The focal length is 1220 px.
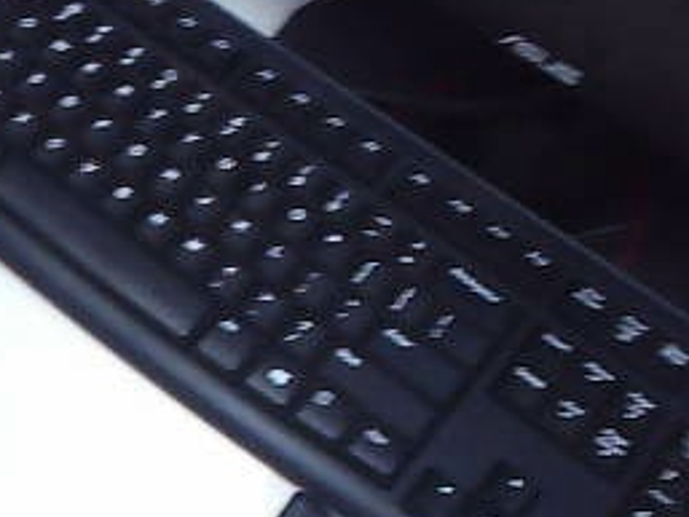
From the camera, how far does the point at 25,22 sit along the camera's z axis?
1.762 ft

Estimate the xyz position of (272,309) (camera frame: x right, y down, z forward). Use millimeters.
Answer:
(-29, 20, 484)

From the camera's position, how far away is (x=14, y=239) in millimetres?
493

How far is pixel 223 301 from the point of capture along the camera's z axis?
1.589 feet

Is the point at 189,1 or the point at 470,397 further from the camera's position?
the point at 189,1

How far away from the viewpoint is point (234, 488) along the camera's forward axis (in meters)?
0.467

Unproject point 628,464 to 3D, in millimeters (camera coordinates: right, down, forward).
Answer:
(106, 78, 472)

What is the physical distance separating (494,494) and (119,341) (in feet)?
0.514

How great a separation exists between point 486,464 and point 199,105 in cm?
19.4

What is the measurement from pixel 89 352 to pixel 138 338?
2.4 centimetres

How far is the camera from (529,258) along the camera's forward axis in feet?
1.666

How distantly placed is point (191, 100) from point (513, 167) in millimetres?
141

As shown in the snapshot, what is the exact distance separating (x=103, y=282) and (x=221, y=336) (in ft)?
0.176

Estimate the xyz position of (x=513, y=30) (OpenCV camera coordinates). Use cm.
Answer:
(5.7, -7.8, 42.2)

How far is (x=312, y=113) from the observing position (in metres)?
0.528

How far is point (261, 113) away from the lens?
0.526 metres

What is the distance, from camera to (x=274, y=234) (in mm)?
500

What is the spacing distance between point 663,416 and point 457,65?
0.609ft

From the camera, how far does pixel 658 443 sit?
47.7 centimetres

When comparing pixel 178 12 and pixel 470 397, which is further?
pixel 178 12

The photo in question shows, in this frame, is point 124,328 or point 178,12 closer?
point 124,328
